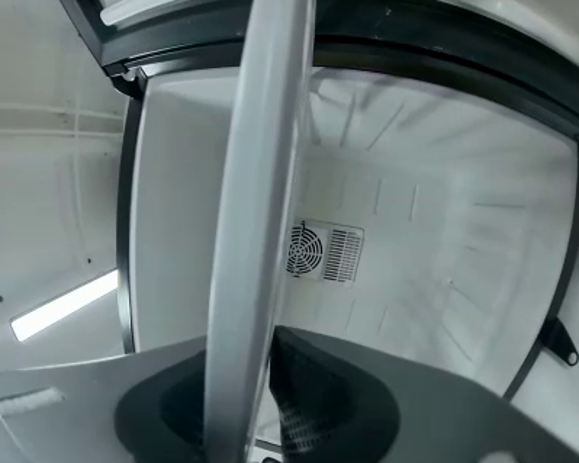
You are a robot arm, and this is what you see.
more remote of pixel (378,317) and pixel (200,344)	pixel (378,317)
more remote of pixel (90,240) and pixel (206,166)	pixel (90,240)
more remote of pixel (81,285) and pixel (147,37)	pixel (81,285)
camera range to pixel (350,231) (millimeters)	361
Euclidean pixel (81,285)–pixel (378,317) (millimeters)	2223
